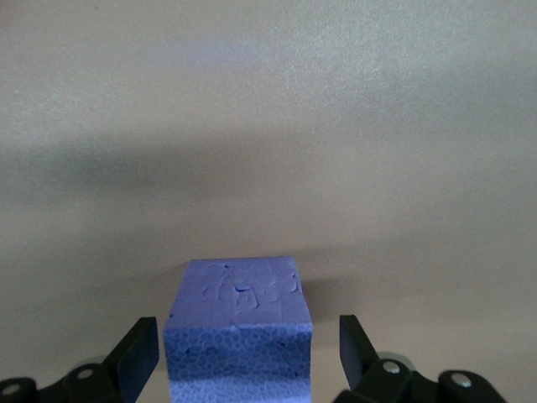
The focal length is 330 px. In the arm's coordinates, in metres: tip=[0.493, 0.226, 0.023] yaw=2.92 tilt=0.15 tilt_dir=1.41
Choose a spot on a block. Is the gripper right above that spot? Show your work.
Block: at (237, 331)
Where the gripper would land: (249, 321)
Gap right in the picture: about -0.003 m
Gap up in the picture: about 0.022 m (measured in the arm's xy plane; from this camera angle, the point appears below the landing spot)
Picture right, in the arm's axes = (cos(yaw), sin(yaw)) = (cos(2.92), sin(2.92)) = (-0.976, 0.220)
Picture up, in the arm's axes = (-sin(yaw), cos(yaw)) = (-0.220, -0.976)
Move = gap right * picture right + gap up * picture up = -0.003 * (-0.976, 0.220) + 0.022 * (-0.220, -0.976) = (-0.002, -0.022) m
Target = tip + move = (0.493, 0.226) + (-0.002, -0.022) = (0.491, 0.204) m
Distance to move = sqrt((-0.002)^2 + (-0.022)^2) = 0.022 m
Lined up (within 0.02 m)? 0.022 >= 0.02, so no
